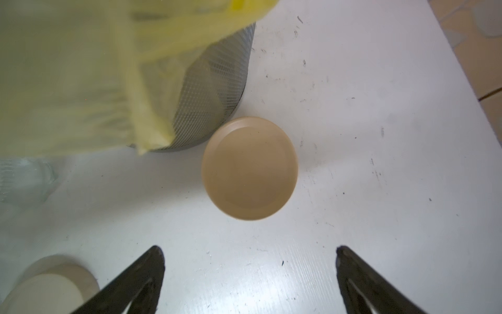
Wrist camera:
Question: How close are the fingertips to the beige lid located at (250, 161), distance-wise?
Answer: About 7.0 centimetres straight-line.

